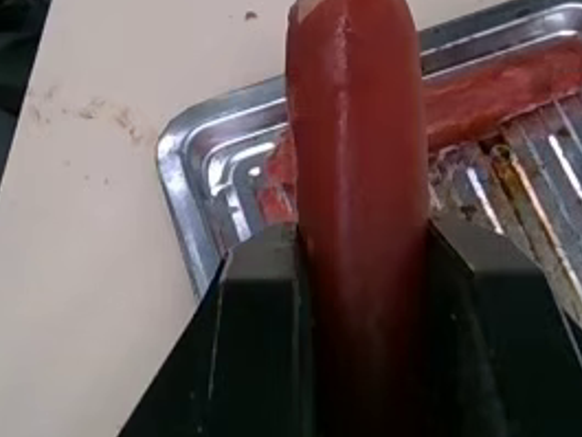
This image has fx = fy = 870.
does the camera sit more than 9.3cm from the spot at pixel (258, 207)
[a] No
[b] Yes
[b] Yes
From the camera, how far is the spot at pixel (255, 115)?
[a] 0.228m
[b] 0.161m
[a] 0.228m
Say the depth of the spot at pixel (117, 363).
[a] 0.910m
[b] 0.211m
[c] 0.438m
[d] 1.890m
[b] 0.211m
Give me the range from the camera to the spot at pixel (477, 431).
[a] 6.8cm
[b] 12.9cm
[a] 6.8cm
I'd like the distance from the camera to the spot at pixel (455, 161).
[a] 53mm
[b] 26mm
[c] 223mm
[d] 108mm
[c] 223mm
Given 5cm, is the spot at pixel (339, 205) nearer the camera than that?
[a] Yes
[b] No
[b] No
